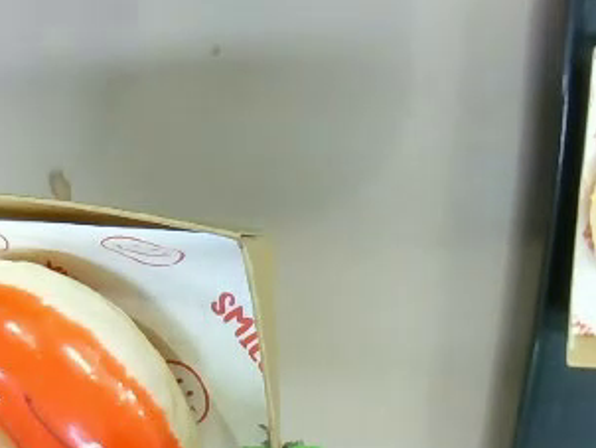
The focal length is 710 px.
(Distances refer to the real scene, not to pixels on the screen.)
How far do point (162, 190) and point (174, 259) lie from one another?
0.645 feet

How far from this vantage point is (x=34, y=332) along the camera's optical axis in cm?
12.9

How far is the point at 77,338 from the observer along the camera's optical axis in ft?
0.423

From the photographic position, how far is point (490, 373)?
0.351 m

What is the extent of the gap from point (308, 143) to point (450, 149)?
0.064 meters

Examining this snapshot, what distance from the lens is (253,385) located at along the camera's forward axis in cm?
14.3

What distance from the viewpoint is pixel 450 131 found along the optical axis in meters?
0.318

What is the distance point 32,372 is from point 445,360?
25.7 centimetres

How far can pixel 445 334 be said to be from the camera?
0.345 m

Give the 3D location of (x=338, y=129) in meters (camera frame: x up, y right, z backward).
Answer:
(0.043, 0.018, -0.319)

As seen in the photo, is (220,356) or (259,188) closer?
(220,356)

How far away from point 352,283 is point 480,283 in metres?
0.062

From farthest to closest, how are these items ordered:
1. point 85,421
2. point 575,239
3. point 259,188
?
point 259,188 > point 575,239 > point 85,421

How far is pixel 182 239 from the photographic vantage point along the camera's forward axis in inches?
5.30

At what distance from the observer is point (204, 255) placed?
13.5 centimetres

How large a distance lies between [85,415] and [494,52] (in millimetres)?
250

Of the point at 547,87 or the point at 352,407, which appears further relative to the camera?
the point at 352,407

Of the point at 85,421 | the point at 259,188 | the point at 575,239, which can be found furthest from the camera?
the point at 259,188

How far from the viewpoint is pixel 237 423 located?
0.477 feet

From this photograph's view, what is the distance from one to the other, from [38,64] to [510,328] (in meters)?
0.260

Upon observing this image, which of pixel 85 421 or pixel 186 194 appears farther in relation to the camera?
pixel 186 194

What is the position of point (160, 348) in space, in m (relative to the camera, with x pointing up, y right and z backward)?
(-0.025, -0.028, -0.143)

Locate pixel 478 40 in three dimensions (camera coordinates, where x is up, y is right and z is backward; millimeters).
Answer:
(83, 80, -307)
